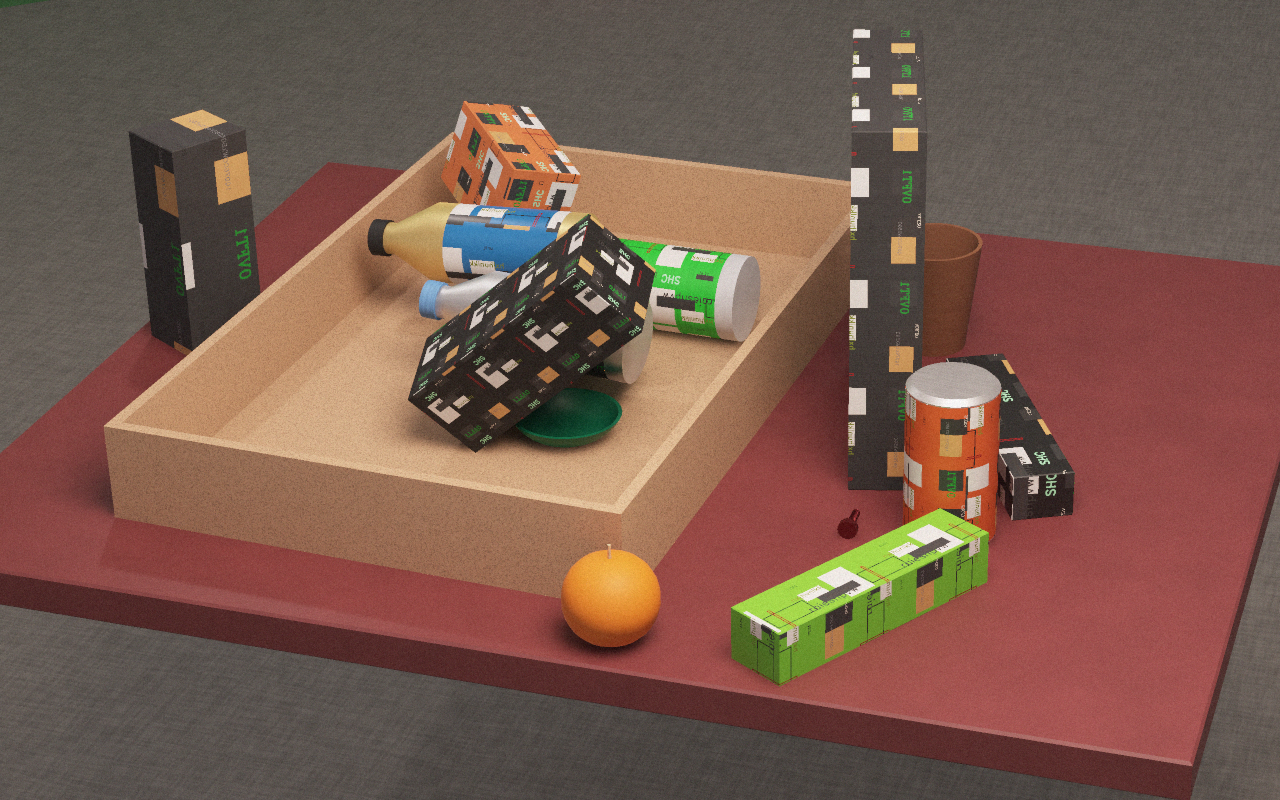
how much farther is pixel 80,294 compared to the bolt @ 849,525 2.08 m
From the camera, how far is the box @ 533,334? 2.05 m
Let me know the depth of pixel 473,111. 2.37 m
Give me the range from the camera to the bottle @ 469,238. 2.26 m
